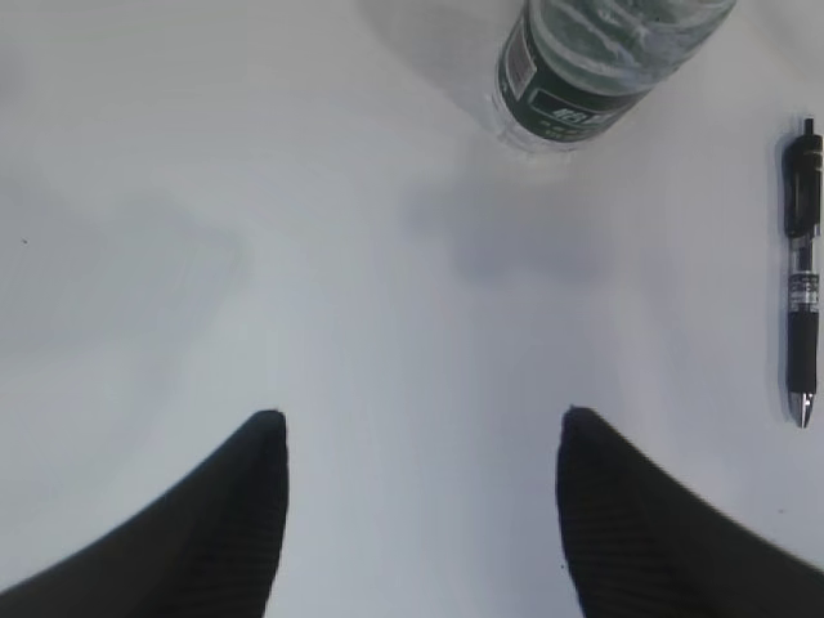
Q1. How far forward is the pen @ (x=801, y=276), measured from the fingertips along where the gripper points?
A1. Still 17.3 cm.

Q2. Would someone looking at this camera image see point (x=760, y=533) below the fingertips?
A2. Yep.

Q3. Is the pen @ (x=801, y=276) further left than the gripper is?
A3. nope

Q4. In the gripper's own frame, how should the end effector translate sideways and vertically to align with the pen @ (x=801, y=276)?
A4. You'd move 17.4 cm right and 2.6 cm down.

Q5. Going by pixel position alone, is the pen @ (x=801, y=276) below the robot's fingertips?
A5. Nope.

